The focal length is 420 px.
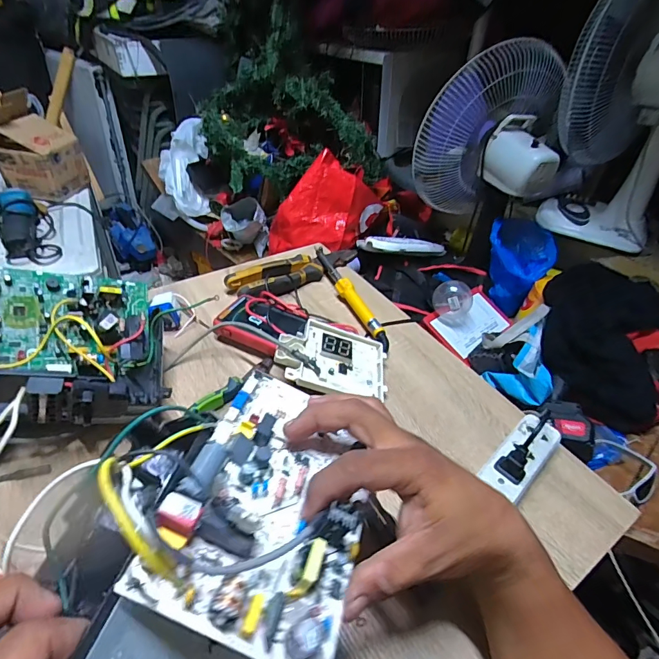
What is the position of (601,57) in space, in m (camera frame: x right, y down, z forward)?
(0.515, -0.515, 0.791)

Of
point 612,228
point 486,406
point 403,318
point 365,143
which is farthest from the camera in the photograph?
point 365,143

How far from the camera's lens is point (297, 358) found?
0.479 m

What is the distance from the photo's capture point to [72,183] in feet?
3.898

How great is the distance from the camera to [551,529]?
0.411 metres

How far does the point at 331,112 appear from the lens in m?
1.127

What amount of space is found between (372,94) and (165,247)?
42.25 inches

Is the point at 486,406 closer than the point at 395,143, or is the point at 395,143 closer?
the point at 486,406

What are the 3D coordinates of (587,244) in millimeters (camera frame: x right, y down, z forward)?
(664, -217, 1072)

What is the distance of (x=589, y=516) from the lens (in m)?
0.419

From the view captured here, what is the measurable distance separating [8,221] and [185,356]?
0.757 metres

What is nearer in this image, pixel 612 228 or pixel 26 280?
pixel 26 280

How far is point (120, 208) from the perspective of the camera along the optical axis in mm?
1777

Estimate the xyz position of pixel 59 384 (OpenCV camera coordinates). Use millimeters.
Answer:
(-240, 49, 371)

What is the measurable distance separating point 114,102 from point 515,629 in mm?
2017

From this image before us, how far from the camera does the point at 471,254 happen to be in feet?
3.898

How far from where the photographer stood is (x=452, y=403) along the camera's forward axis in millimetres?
512

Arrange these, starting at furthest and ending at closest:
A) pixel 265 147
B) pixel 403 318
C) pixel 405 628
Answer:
pixel 265 147
pixel 403 318
pixel 405 628

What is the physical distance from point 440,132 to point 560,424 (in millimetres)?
673

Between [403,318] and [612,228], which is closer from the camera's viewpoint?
[403,318]

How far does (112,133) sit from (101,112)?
8.9 cm

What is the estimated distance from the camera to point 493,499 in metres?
0.291

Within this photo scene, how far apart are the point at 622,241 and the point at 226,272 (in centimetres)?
93.6
